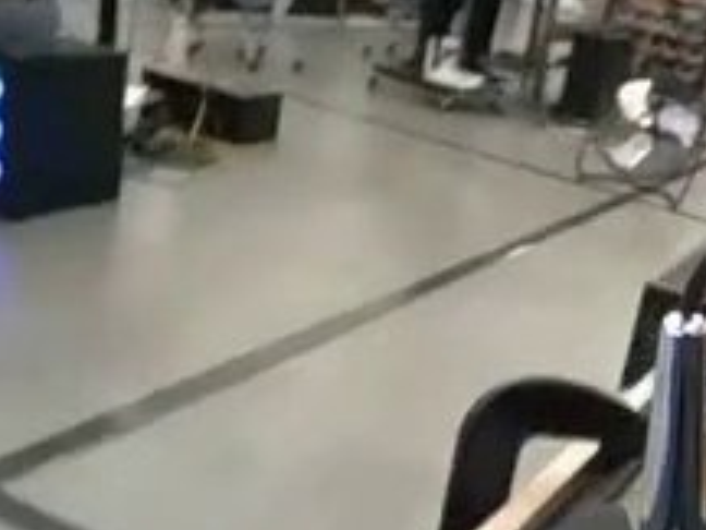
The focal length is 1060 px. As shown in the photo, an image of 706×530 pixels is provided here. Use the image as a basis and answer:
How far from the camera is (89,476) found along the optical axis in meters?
2.059

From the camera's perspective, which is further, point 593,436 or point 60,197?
point 60,197

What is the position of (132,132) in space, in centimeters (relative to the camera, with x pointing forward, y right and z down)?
(422.4, -77.6, -47.3)

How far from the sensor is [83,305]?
2.830 m

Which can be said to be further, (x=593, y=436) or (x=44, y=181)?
(x=44, y=181)

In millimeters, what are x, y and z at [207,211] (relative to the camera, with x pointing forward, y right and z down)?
(3705, -453, -168)

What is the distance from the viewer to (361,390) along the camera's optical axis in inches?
100.52

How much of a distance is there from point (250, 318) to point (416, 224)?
115.9 centimetres

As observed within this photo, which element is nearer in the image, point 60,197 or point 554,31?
point 60,197

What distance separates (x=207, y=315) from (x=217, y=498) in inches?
35.49

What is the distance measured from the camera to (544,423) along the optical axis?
0.521m

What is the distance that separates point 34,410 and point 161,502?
42.1 centimetres

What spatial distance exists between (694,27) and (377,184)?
2.175 m

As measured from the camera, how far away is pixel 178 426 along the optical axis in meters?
2.280

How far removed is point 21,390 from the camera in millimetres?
2364

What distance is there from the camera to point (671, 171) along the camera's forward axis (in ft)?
16.299

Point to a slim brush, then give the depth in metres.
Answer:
(671, 453), 0.096 metres

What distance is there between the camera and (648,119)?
16.897 feet
